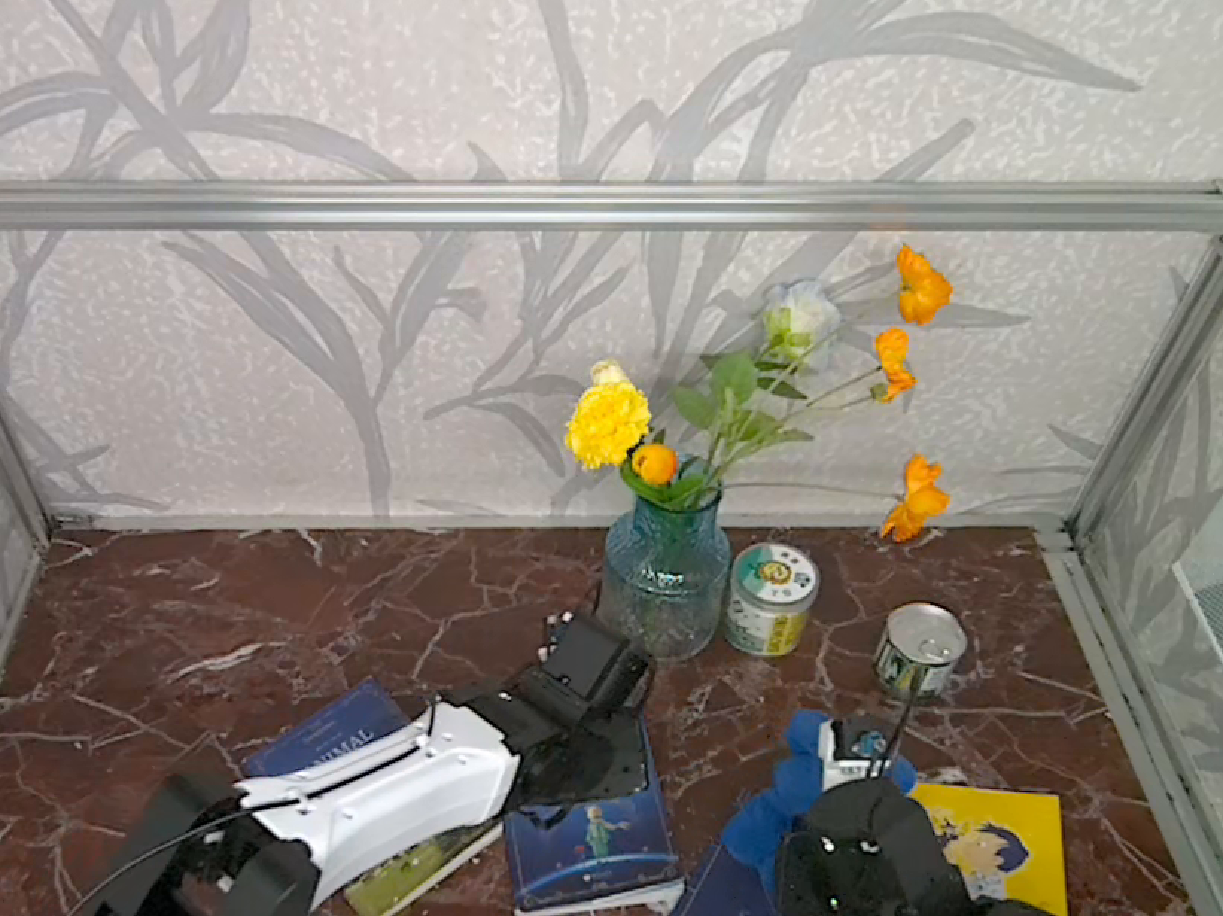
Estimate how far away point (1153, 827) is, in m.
1.002
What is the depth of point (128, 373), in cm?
111.8
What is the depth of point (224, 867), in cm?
54.6
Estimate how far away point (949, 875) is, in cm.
64.8
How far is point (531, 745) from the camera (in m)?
0.659
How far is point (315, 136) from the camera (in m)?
0.934
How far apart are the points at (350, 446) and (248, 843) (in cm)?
73.3
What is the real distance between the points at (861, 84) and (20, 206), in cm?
72.4
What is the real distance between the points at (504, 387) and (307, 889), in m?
0.748
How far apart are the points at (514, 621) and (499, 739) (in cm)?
51.2
